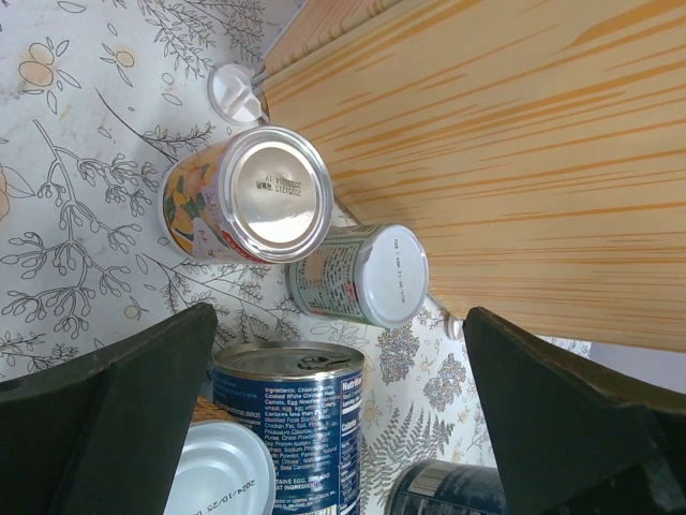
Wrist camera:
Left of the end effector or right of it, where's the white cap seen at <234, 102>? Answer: left
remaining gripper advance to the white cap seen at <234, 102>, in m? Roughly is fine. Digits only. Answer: 0.15
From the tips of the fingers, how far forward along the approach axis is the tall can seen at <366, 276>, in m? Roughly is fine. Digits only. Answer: 0.07
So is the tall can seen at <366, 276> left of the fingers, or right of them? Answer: right
